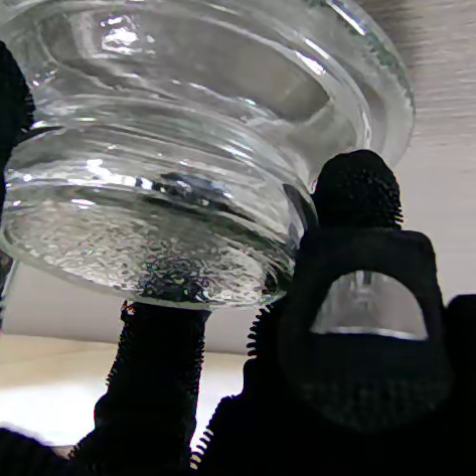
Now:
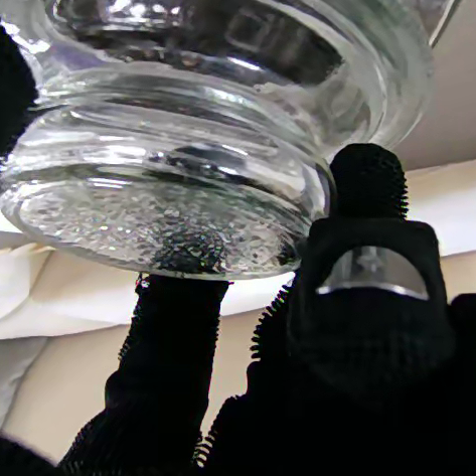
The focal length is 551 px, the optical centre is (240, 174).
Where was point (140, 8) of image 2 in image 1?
moved
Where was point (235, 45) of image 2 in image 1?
moved
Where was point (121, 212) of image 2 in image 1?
moved
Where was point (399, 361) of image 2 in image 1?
on the gripper
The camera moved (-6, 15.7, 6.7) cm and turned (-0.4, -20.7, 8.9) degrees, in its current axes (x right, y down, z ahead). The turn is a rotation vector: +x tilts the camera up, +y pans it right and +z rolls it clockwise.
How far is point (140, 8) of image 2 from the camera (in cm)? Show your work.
Same point in image 1: it moved, so can't triangulate
Depth by eye: about 9.8 cm
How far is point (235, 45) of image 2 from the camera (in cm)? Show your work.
Same point in image 1: it moved, so can't triangulate
Depth by eye: about 10.1 cm
